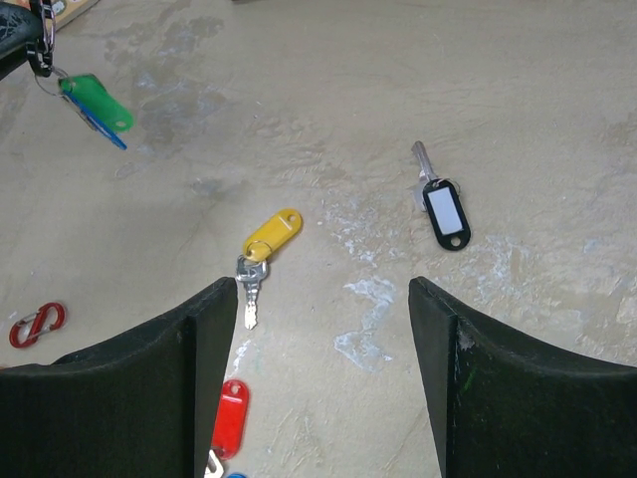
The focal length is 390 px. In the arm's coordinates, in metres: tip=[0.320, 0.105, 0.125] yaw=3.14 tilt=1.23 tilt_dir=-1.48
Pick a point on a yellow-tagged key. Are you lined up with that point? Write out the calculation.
Yellow-tagged key: at (284, 224)
Going straight down, the gripper lands at: (366, 323)
Gap right in the picture: about -0.056 m
Gap up in the picture: about 0.071 m
Picture right, in the arm's axes = (cos(yaw), sin(yaw)) = (cos(3.14), sin(3.14)) = (-1.000, 0.002)
Picture up, in the arm's axes = (-sin(yaw), cos(yaw)) = (-0.002, -1.000)
Move = gap right * picture right + gap up * picture up = -0.056 * (-1.000, 0.002) + 0.071 * (-0.002, -1.000) = (0.056, -0.071) m
Target = tip + move = (0.320, 0.105) + (0.056, -0.071) = (0.376, 0.034) m
Distance to move = sqrt(0.056^2 + (-0.071)^2) = 0.090 m
Lined up (within 0.02 m)? 0.090 >= 0.02, so no
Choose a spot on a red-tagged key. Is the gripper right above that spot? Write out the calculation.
Red-tagged key: at (235, 393)
Going straight down, the gripper lands at: (366, 323)
Gap right in the picture: about -0.089 m
Gap up in the picture: about -0.044 m
Picture right, in the arm's axes = (cos(yaw), sin(yaw)) = (cos(3.14), sin(3.14)) = (-1.000, 0.002)
Picture up, in the arm's axes = (-sin(yaw), cos(yaw)) = (-0.002, -1.000)
Move = gap right * picture right + gap up * picture up = -0.089 * (-1.000, 0.002) + (-0.044) * (-0.002, -1.000) = (0.089, 0.044) m
Target = tip + move = (0.320, 0.105) + (0.089, 0.044) = (0.409, 0.149) m
Distance to move = sqrt(0.089^2 + 0.044^2) = 0.099 m
Lined up (within 0.02 m)? 0.099 >= 0.02, so no
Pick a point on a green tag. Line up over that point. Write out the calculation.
Green tag: at (85, 87)
Going straight down, the gripper lands at: (366, 323)
Gap right in the picture: about -0.138 m
Gap up in the picture: about 0.122 m
Picture right, in the arm's axes = (cos(yaw), sin(yaw)) = (cos(3.14), sin(3.14)) = (-1.000, 0.002)
Picture up, in the arm's axes = (-sin(yaw), cos(yaw)) = (-0.002, -1.000)
Move = gap right * picture right + gap up * picture up = -0.138 * (-1.000, 0.002) + 0.122 * (-0.002, -1.000) = (0.138, -0.122) m
Target = tip + move = (0.320, 0.105) + (0.138, -0.122) = (0.458, -0.017) m
Distance to move = sqrt(0.138^2 + (-0.122)^2) = 0.184 m
Lined up before moving (within 0.02 m)? 0.184 >= 0.02, so no
